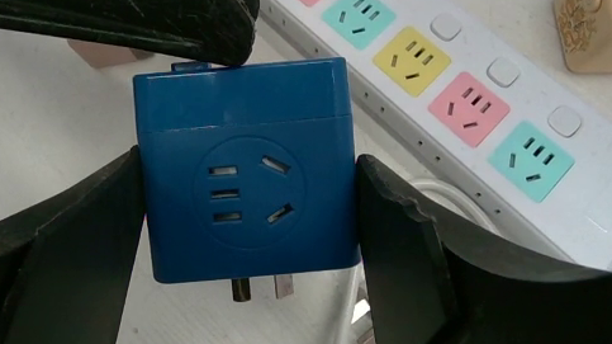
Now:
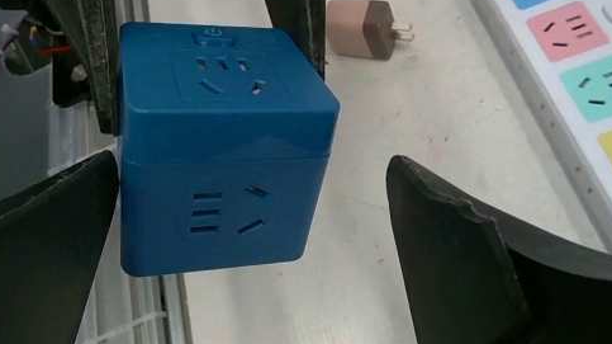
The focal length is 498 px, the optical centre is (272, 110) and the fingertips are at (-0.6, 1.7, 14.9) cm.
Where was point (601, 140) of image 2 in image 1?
[375, 62]
